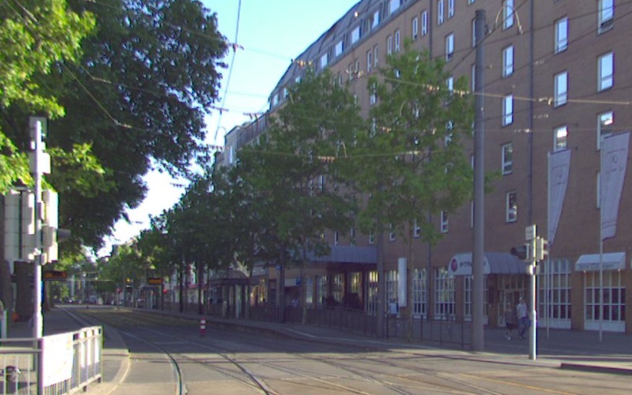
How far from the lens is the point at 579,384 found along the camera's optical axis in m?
15.9

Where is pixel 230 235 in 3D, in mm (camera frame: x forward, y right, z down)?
(47174, -5154, 2312)

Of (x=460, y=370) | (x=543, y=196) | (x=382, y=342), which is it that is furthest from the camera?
(x=543, y=196)

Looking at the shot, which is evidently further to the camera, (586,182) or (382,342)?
(586,182)

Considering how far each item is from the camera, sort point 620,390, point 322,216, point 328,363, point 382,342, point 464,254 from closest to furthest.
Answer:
1. point 620,390
2. point 328,363
3. point 382,342
4. point 322,216
5. point 464,254

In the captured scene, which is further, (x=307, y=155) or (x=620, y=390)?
(x=307, y=155)

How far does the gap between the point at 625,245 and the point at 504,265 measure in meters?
7.71

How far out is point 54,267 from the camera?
1579 centimetres

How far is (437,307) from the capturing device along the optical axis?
51.5 m

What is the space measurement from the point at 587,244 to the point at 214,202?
31.5 meters

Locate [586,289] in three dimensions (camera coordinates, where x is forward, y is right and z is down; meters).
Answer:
(37.35, 13.52, 4.41)

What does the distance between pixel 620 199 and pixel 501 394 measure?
1693 centimetres

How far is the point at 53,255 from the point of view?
15.4 m

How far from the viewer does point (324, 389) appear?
1490cm

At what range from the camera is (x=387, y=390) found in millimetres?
14855

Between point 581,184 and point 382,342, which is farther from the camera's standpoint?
point 581,184

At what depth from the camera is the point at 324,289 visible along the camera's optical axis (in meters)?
72.0

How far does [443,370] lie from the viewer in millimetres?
19603

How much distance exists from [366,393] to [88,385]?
505 centimetres

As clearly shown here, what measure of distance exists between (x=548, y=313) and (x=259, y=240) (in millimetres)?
19371

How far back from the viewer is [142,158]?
44.8m

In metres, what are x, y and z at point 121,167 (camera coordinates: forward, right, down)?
(39.01, -9.59, -1.35)

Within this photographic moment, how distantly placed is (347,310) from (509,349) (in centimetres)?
3002
